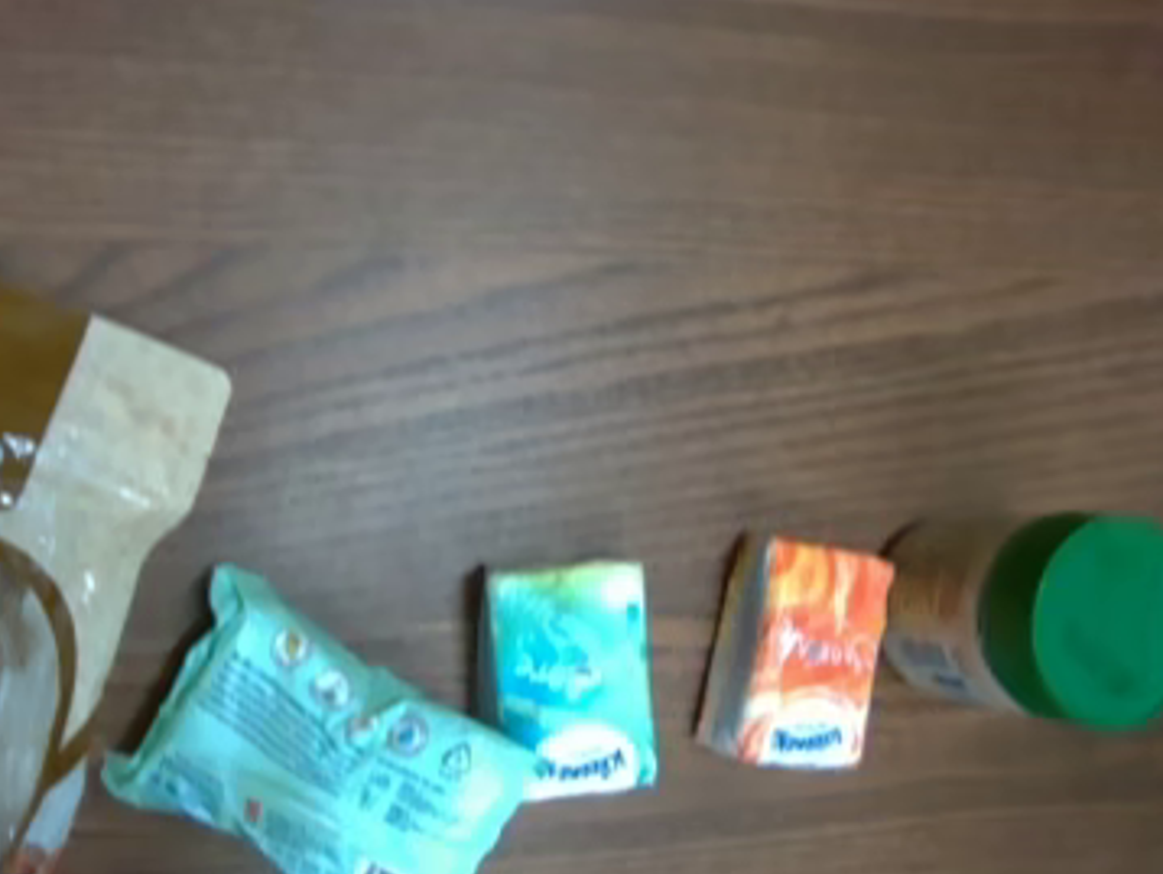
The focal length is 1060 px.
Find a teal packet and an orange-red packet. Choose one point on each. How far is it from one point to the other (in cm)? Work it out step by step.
Teal packet: at (303, 752), depth ≈ 31.3 cm
Orange-red packet: at (800, 622), depth ≈ 35.0 cm
Offset in the image plane ≈ 16.1 cm
Depth offset = 35.0 - 31.3 = 3.7 cm
Distance = √(offset in the image plane² + depth offset²) = √(16.1² + 3.7²) = 16.5 cm
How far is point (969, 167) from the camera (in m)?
0.397
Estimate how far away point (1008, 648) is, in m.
0.320
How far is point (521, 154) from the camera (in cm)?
35.1
